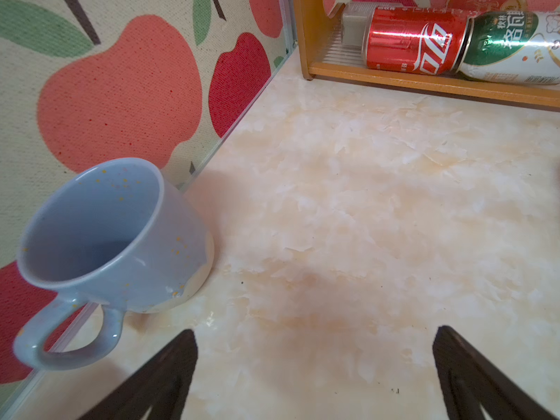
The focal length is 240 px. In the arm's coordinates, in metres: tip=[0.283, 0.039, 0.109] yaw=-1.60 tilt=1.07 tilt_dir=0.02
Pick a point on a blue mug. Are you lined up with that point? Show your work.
Blue mug: at (115, 232)
Going straight down, the gripper lands at: (323, 357)
Offset right in the picture ≈ -0.176 m
Offset up in the picture ≈ 0.085 m
Picture right, in the arm's axes = (cos(yaw), sin(yaw)) = (cos(-1.60), sin(-1.60)) = (-0.029, -1.000)
Picture up, in the arm's axes = (-sin(yaw), cos(yaw)) = (1.000, -0.029)
Move = offset right × picture right + offset up × picture up = -0.176 × (-0.029, -1.000) + 0.085 × (1.000, -0.029) = (0.090, 0.174) m
New position = tip + move = (0.283, 0.039) + (0.090, 0.174) = (0.373, 0.213) m
Distance to move = √(0.090² + 0.174²) = 0.196 m
Lined up (within 0.02 m)? 0.196 ≥ 0.02, so no
